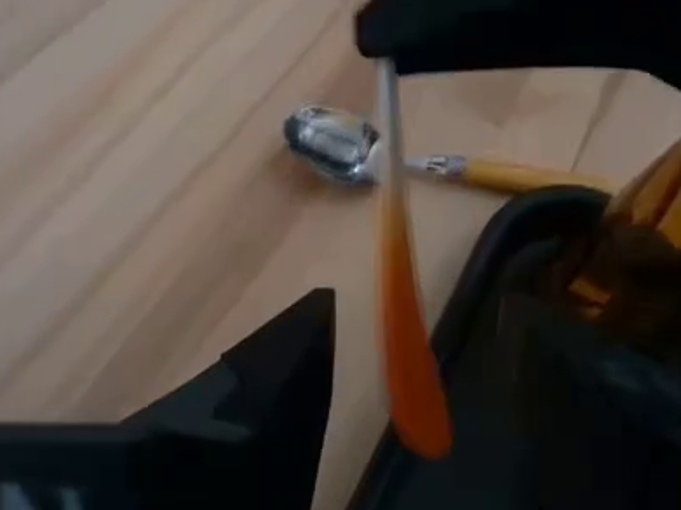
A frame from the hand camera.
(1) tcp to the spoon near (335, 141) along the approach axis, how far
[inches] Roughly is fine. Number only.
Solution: 6
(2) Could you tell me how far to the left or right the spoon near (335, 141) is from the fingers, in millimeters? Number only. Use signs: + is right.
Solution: -29
